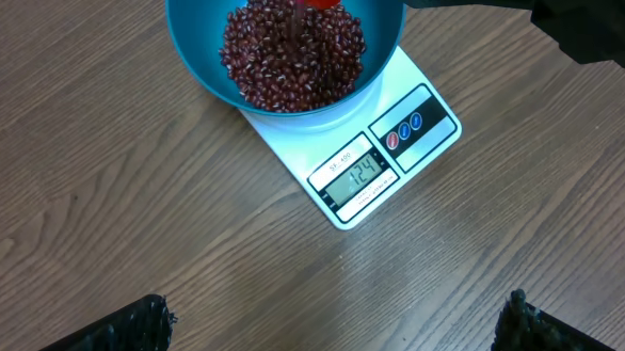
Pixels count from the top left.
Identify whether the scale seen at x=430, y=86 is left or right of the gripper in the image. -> right
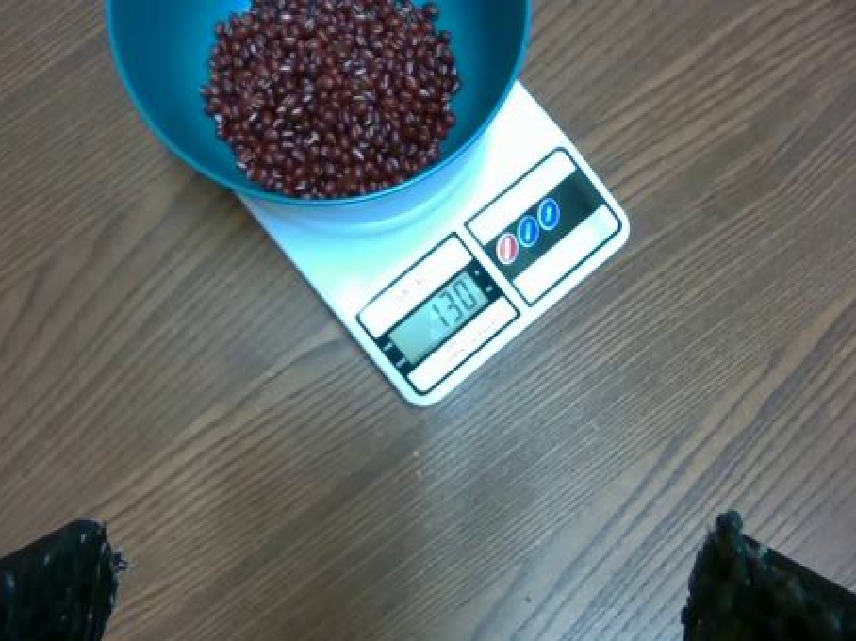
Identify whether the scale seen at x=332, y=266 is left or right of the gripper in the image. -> left
